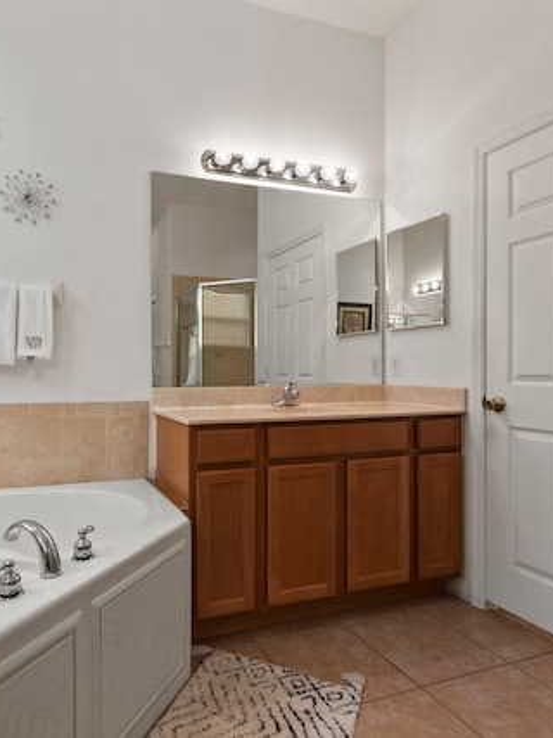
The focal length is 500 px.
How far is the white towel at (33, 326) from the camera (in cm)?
210.2
